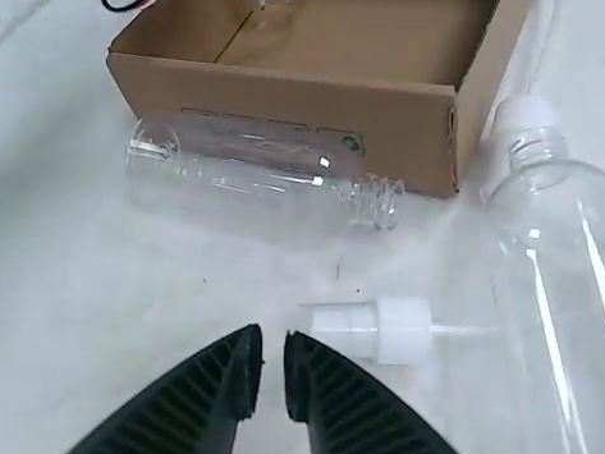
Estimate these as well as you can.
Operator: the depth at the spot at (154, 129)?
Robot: 31.5 cm
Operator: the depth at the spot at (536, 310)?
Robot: 20.9 cm
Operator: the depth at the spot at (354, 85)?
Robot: 22.1 cm
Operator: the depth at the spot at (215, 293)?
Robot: 24.7 cm
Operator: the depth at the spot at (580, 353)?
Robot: 19.6 cm
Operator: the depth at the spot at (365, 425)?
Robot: 10.1 cm
